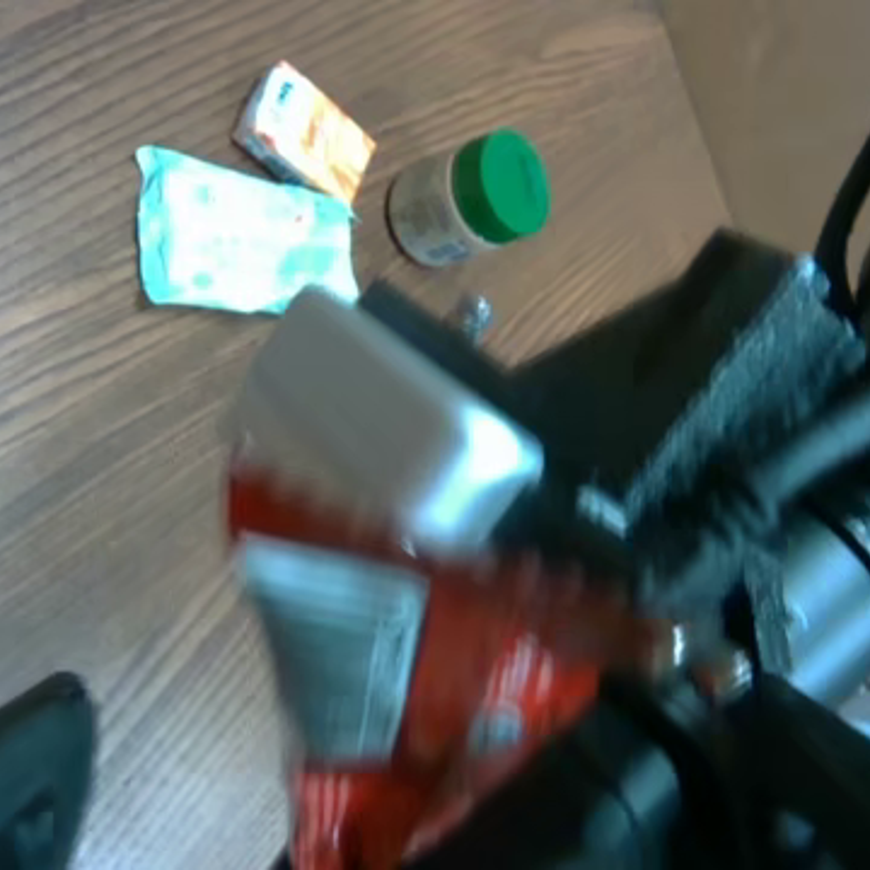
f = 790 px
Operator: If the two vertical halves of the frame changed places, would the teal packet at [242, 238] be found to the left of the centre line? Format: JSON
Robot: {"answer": "no"}
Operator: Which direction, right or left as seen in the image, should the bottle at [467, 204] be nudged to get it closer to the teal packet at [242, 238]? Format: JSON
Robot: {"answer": "left"}
